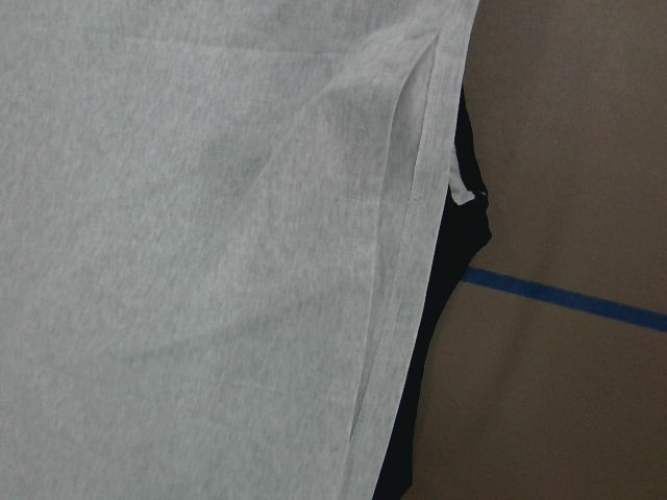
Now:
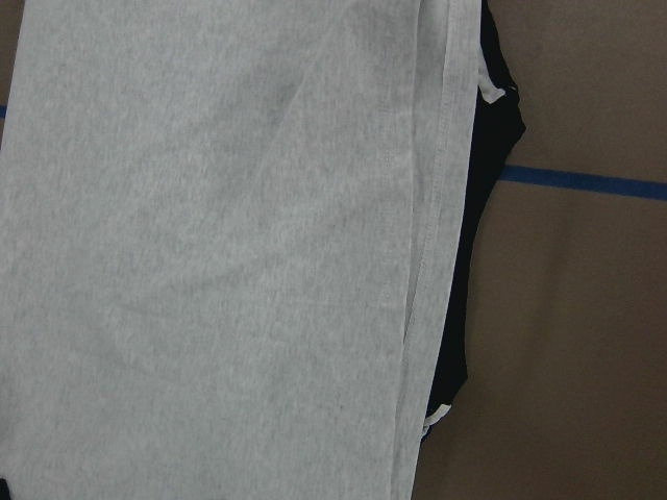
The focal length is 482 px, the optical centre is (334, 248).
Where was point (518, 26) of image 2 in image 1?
[493, 129]
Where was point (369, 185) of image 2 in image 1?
[329, 272]
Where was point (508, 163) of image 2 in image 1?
[471, 265]
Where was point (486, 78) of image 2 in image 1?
[457, 178]
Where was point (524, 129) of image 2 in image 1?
[490, 234]
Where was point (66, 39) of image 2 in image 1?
[22, 74]
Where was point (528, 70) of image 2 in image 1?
[500, 174]
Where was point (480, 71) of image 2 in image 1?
[452, 170]
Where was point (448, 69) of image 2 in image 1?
[420, 164]
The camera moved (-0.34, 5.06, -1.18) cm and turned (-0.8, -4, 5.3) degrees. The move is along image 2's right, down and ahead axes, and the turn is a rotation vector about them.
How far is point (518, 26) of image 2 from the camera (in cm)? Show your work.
Match in image 1: (493, 129)
Lens distortion: small
Without the rotation = (493, 129) rotated by (0.8, 4, -5.3) degrees = (519, 103)
Parallax in y = 103 - 26 = 77 px
Pixels from centre = 103 - 248 = -145 px
Depth = (focal length × move down - pixels from centre × move ahead) / parallax = (482 × 5.06 - (-145) × (-1.18)) / 77 = (2438.92 - 171.1) / 77 = 2267.82 / 77 = 29.5 cm
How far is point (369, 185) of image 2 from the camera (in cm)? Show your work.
Match in image 1: (329, 272)
Lens distortion: small
Without the rotation = (329, 272) rotated by (0.8, 4, -5.3) degrees = (365, 264)
Parallax in y = 264 - 185 = 79 px
Pixels from centre = 264 - 248 = 16 px
Depth = (focal length × move down - pixels from centre × move ahead) / parallax = (482 × 5.06 - 16 × (-1.18)) / 79 = (2438.92 - (-18.88)) / 79 = 2457.8 / 79 = 31.1 cm
